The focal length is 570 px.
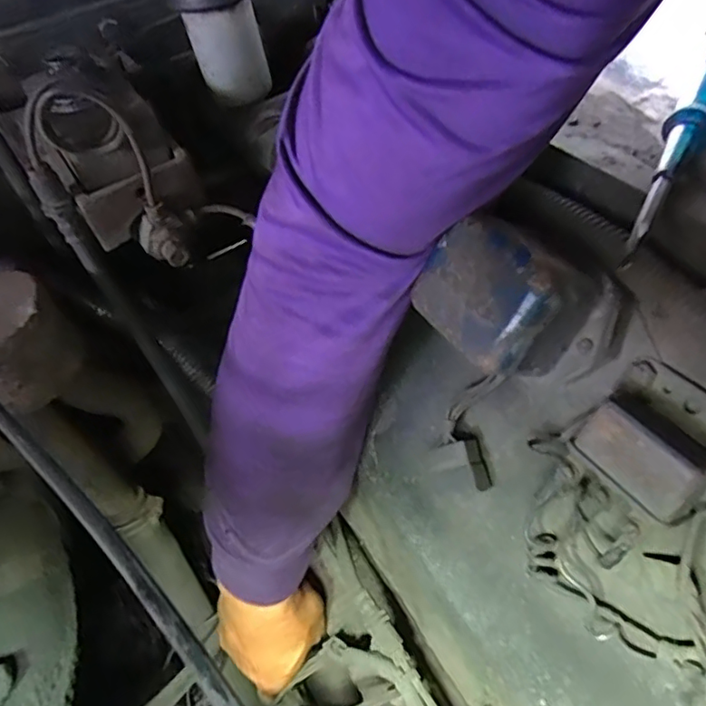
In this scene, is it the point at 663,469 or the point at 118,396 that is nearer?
the point at 663,469

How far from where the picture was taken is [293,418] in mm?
313

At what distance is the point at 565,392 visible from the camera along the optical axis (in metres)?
0.278

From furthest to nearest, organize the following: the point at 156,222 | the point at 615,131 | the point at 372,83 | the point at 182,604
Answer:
the point at 182,604 > the point at 156,222 > the point at 615,131 > the point at 372,83

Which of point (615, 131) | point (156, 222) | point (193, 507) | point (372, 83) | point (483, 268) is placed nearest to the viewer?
point (372, 83)

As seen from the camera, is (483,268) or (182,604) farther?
(182,604)

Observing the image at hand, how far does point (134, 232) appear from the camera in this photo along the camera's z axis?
0.365 m

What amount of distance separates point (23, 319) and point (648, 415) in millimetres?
330

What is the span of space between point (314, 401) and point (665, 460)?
6.63 inches

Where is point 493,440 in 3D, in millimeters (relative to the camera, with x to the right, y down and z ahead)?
(79, 49, 319)

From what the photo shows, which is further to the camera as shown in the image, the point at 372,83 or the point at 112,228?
the point at 112,228

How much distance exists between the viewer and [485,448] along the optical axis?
320 mm

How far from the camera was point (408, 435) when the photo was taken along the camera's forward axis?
0.363 metres

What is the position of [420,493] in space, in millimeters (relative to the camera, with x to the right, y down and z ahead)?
(42, 86, 350)

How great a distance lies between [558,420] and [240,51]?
309mm

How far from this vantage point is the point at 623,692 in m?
0.257

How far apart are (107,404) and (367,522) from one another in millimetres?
219

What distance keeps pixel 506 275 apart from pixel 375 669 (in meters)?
0.300

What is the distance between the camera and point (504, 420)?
1.030 feet

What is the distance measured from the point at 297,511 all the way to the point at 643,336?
225mm

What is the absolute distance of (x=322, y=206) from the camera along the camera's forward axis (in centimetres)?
24.8

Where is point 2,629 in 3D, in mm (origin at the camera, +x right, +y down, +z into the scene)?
(-187, 148, 315)

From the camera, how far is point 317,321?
0.928 feet
